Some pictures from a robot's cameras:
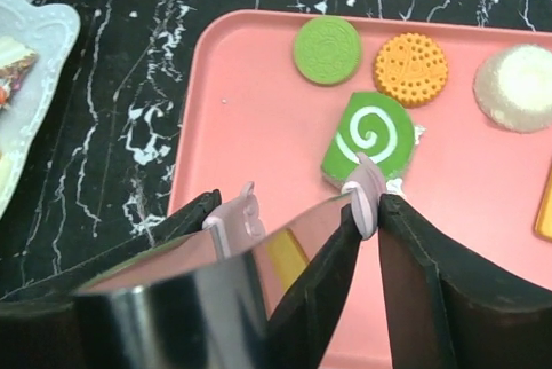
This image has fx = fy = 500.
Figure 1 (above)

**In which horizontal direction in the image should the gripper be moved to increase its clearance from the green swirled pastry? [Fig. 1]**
left

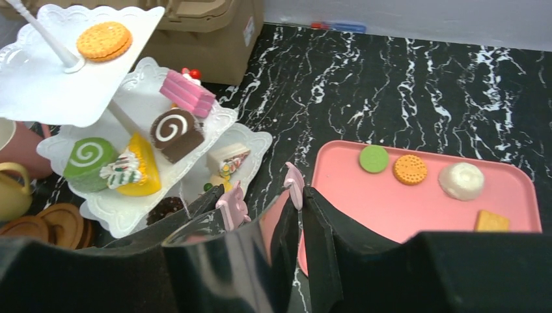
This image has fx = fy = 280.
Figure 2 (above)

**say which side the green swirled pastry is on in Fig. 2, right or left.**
left

